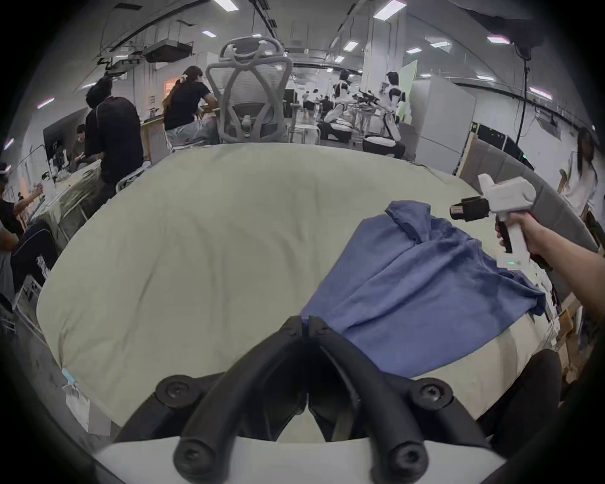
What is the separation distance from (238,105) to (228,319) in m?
1.19

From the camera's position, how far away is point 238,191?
1.512ft

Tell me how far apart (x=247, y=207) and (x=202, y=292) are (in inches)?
9.11

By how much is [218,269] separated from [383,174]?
693 millimetres

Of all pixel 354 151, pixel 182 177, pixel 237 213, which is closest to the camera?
pixel 237 213

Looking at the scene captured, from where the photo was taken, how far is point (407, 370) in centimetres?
16.7

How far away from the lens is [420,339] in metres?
0.20

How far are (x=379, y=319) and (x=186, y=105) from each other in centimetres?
167.9

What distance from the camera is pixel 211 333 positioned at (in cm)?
19.2

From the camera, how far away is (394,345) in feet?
0.63

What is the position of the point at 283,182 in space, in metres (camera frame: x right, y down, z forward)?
(-0.059, -0.180, 0.513)

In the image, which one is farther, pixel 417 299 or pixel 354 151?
pixel 354 151

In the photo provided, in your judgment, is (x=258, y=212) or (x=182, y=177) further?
(x=182, y=177)

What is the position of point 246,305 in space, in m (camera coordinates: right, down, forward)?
(-0.077, 0.086, 0.228)

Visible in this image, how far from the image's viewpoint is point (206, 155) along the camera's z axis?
0.73 metres

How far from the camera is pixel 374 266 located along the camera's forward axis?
11.34 inches

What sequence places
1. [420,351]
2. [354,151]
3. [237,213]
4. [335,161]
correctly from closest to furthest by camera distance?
1. [420,351]
2. [237,213]
3. [335,161]
4. [354,151]

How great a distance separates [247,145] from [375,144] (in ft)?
7.78

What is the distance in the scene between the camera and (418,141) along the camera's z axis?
231.6 centimetres

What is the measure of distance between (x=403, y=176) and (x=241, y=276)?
29.98 inches

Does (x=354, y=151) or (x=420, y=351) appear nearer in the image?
(x=420, y=351)

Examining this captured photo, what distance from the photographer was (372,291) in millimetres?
249

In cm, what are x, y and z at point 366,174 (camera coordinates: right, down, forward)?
(24.2, -26.0, 62.8)
